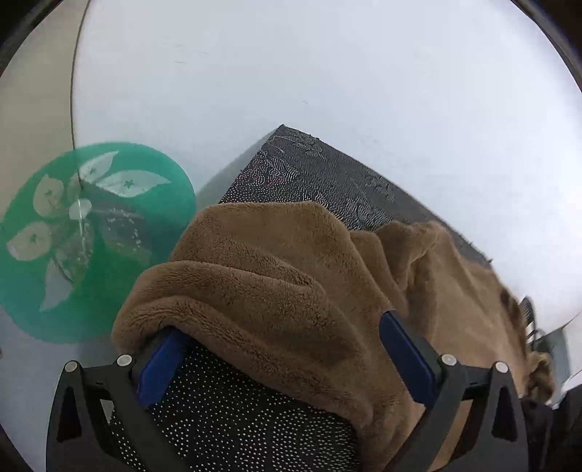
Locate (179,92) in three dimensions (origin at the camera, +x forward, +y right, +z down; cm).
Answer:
(33.1, -21.5, -30.5)

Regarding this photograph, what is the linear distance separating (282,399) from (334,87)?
422 millimetres

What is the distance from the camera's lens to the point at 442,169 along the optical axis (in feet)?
1.197

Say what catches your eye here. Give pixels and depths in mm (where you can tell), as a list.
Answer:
- green round disc (91,240)
- brown fleece garment (276,276)
- black dotted mat (327,174)
- dark chair (527,312)
- white table (327,73): 292 mm

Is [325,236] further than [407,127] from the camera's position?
No

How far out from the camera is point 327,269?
0.496 ft

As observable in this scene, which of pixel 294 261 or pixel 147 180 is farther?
pixel 147 180

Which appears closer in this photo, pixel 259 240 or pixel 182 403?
pixel 182 403

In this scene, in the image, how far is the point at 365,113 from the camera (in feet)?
1.092

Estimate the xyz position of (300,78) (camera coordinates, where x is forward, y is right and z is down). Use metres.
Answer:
(0.310, 0.022, -0.290)

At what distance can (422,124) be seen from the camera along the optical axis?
31.2cm

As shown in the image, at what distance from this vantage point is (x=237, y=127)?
15.17 inches

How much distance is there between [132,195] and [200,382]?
390 mm

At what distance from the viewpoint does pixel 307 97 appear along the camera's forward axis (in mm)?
334

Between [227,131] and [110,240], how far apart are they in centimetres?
29.7

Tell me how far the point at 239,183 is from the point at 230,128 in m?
0.230

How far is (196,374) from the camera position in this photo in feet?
0.323

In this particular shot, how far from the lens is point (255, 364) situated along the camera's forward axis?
93 millimetres
